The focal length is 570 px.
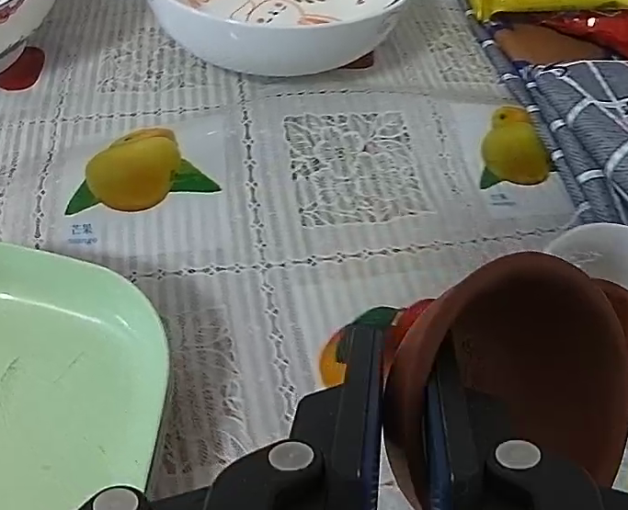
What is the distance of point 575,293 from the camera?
0.401 ft

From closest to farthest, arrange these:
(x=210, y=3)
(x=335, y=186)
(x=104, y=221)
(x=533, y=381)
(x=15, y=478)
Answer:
(x=533, y=381)
(x=15, y=478)
(x=104, y=221)
(x=335, y=186)
(x=210, y=3)

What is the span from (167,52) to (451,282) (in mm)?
254

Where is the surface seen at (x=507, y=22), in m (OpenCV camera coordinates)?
(0.162, -0.199, 0.435)

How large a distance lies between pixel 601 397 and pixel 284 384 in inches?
6.47

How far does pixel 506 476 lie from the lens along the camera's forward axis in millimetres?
74

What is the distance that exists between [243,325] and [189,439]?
0.063 metres

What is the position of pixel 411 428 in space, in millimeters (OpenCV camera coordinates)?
(17, 32, 101)

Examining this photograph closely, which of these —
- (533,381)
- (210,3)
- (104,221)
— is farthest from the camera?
(210,3)

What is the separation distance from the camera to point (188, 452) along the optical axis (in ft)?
0.797

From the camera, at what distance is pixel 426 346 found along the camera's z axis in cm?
10.5

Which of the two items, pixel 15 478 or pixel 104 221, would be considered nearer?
pixel 15 478

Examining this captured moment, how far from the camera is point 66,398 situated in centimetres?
23.5

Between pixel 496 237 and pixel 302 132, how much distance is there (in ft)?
0.438

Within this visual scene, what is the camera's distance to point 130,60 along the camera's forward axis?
370 millimetres

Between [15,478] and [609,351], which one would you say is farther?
[15,478]

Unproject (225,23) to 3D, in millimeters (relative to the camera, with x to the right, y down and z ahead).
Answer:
(-53, -128, 298)

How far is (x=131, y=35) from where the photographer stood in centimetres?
38.8

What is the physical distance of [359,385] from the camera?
9.9cm

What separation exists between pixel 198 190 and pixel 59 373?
0.426ft

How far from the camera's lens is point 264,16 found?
1.275ft

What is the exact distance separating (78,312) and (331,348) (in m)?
0.124

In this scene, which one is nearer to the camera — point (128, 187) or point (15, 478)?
point (15, 478)
